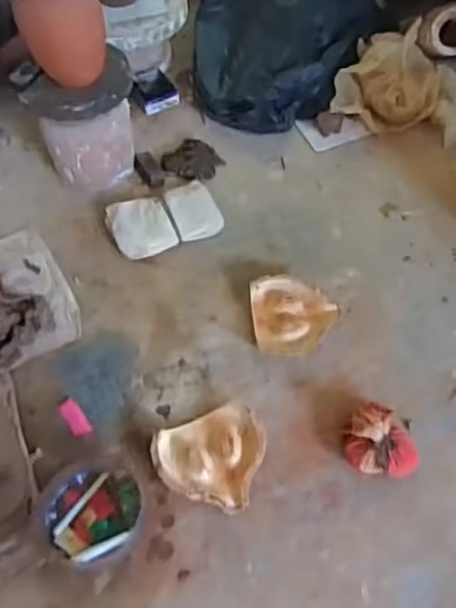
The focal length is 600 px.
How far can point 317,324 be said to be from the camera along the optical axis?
1.704 metres

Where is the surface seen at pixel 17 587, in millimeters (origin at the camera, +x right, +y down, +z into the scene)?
(-461, 634, 1411)

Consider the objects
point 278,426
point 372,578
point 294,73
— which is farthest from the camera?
point 294,73

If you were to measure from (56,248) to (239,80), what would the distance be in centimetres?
87.0

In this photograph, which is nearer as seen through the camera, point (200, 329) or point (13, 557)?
point (13, 557)

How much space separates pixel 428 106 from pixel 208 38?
0.893 meters

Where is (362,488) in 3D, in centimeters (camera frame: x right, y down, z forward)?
(34.3, 46.5, 147.2)

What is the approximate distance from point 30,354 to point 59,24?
88.3 cm

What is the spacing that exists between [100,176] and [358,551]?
1345mm

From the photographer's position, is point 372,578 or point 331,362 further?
point 331,362

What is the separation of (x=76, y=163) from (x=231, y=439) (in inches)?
39.50

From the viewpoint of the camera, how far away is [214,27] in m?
2.334

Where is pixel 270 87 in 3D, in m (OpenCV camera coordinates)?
(0.160, -0.765, 2.095)

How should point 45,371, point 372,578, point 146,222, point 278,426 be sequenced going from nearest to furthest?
point 372,578
point 278,426
point 45,371
point 146,222

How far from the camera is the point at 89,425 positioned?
160.2cm

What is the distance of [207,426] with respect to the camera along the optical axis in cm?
158.5

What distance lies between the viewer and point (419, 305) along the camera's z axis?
1.791 metres

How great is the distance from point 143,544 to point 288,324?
2.229 ft

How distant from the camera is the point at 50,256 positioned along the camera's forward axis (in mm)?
1894

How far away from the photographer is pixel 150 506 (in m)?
1.489

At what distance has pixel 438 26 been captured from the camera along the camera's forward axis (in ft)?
7.036

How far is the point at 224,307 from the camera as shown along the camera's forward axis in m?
1.765
